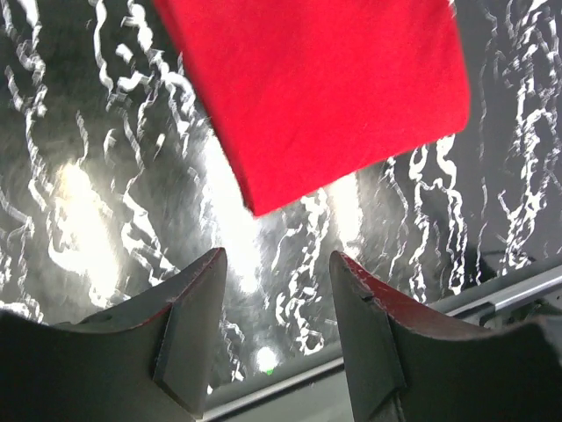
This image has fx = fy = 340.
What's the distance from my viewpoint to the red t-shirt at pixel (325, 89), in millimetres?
291 millimetres
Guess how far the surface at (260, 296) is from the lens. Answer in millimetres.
347 millimetres
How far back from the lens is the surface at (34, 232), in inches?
10.4 inches
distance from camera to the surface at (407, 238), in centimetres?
39.6 centimetres
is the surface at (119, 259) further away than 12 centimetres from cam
Yes
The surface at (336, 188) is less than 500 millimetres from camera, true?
Yes
